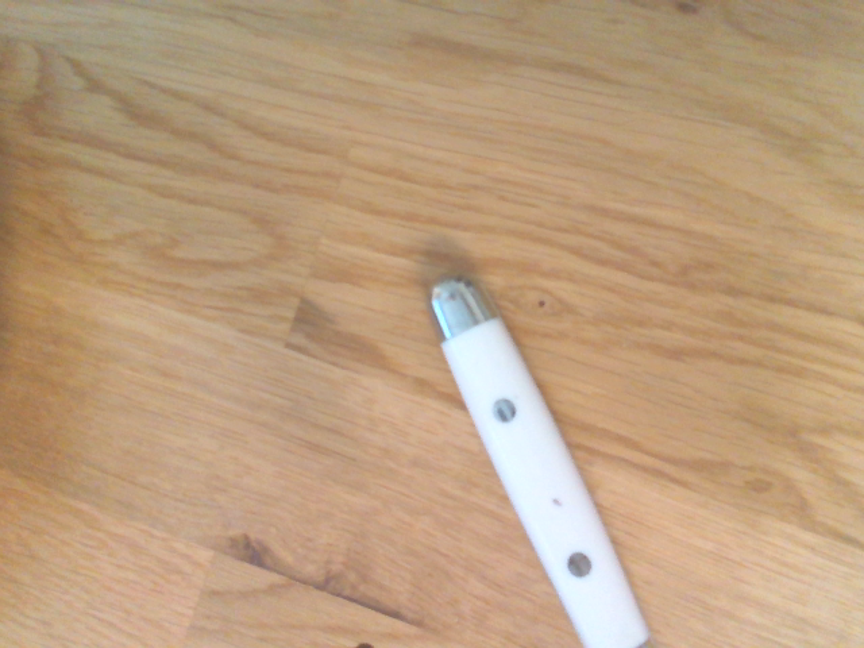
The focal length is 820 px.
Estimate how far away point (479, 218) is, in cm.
19.9
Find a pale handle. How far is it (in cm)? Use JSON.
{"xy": [540, 474], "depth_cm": 17.9}
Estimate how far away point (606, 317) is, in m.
0.194
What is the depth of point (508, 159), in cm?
19.9
